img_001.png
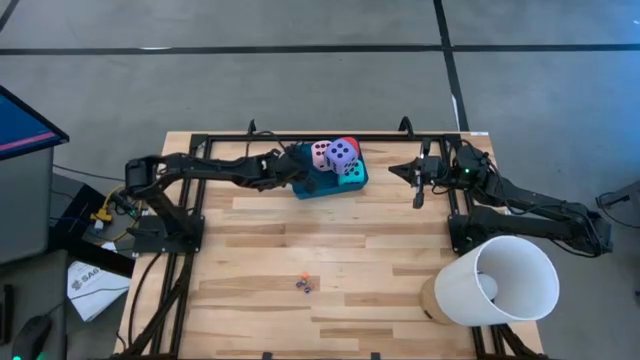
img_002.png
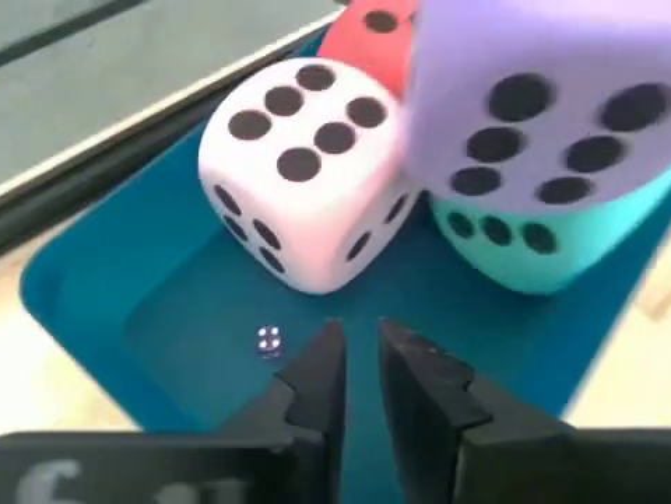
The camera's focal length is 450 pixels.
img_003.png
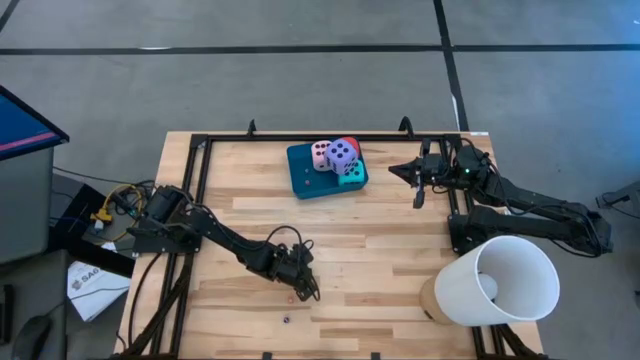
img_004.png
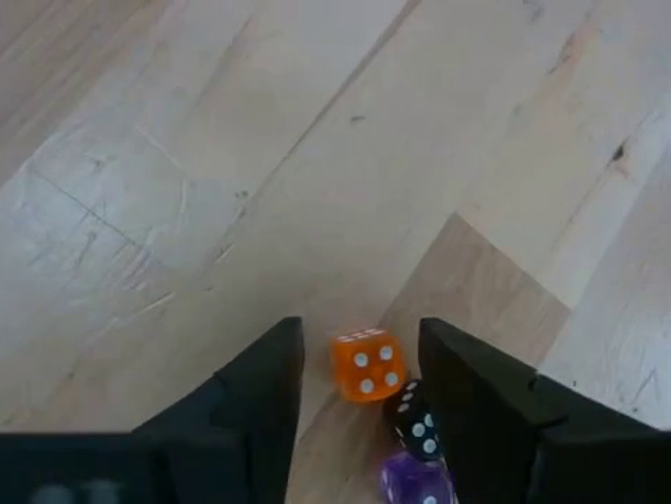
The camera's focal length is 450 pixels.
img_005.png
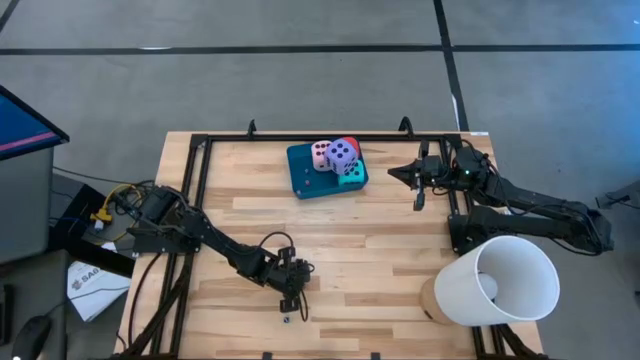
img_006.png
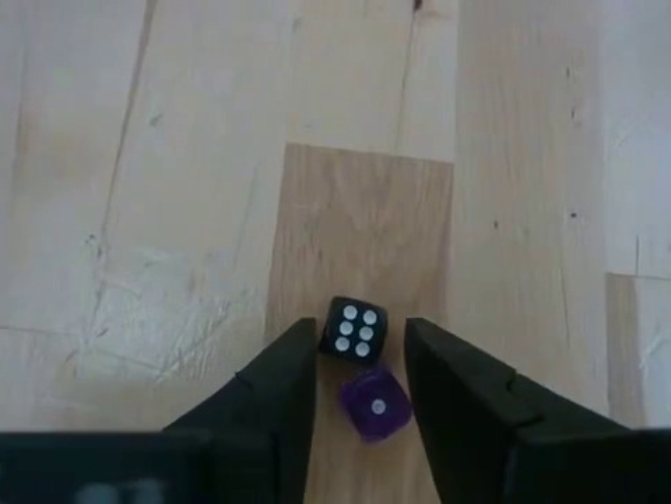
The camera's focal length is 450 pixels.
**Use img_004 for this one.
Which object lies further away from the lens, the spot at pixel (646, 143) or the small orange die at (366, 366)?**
spot at pixel (646, 143)

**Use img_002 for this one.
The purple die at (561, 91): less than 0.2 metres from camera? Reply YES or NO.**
YES.

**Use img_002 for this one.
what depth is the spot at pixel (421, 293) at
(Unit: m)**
0.238

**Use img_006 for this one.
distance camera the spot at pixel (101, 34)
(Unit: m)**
0.123

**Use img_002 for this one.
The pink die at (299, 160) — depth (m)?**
0.175

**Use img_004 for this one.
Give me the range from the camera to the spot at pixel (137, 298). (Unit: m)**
0.100

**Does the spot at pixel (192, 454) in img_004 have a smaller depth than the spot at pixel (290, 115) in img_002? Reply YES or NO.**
YES.

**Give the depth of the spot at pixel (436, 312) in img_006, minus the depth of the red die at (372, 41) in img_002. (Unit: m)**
-0.089

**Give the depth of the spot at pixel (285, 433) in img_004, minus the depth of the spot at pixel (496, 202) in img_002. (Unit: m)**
-0.076

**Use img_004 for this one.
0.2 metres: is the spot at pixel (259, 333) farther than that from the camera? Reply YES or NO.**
NO.

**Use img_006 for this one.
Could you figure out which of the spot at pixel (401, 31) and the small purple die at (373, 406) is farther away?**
spot at pixel (401, 31)

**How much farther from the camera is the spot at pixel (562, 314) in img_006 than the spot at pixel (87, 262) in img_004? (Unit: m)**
0.023

